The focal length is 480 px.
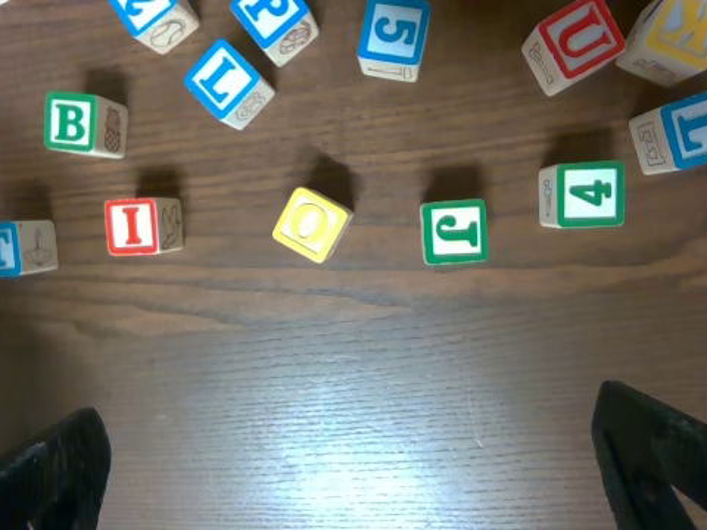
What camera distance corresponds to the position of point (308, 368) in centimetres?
28.0

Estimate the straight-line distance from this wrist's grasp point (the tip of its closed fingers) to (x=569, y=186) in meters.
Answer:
0.182

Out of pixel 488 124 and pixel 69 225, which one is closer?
pixel 488 124

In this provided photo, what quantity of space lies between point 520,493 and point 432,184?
183 millimetres

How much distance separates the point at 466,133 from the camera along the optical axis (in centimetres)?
25.7

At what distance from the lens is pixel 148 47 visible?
268mm

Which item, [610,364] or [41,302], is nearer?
[610,364]

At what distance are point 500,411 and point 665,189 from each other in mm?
146

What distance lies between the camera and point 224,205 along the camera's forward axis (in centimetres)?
27.3

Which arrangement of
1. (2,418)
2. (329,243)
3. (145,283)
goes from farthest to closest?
(2,418)
(145,283)
(329,243)

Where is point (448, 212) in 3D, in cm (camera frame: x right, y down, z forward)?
(4.5, -2.5, 23.2)

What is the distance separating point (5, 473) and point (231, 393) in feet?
0.738

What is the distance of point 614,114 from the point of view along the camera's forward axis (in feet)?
0.817

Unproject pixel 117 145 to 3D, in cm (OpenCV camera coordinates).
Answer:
(-13.4, -6.8, 26.5)

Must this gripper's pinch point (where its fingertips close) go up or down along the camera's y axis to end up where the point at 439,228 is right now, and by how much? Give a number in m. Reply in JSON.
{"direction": "up", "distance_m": 0.052}

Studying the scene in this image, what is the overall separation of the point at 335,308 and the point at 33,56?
0.235 metres

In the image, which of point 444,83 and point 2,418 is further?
point 2,418

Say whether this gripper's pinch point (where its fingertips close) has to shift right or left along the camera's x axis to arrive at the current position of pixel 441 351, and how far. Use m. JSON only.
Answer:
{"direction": "right", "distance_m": 0.053}

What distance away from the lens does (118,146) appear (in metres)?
0.267

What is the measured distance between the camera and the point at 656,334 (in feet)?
0.851

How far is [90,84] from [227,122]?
3.90 inches

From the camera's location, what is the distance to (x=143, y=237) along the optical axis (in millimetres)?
248

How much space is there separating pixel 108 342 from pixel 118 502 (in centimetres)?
10.7

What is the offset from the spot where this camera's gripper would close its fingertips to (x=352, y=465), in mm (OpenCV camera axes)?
(3, 85, 188)

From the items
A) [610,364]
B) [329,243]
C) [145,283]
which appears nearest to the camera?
[329,243]

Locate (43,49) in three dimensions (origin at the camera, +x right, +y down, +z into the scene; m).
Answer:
(-0.185, -0.128, 0.274)

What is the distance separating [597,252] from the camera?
258 millimetres
